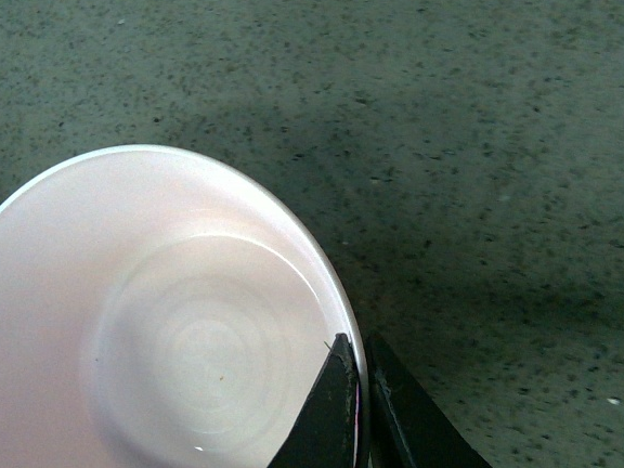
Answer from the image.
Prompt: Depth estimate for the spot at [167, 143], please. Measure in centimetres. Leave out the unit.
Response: 18.9

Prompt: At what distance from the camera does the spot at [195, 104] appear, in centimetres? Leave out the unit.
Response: 19.0

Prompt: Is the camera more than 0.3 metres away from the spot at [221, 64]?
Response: No.

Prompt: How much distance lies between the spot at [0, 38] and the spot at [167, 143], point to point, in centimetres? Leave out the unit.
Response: 13.3

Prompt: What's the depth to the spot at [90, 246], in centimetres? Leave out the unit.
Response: 13.6

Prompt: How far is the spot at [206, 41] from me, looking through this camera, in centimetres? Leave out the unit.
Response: 19.7

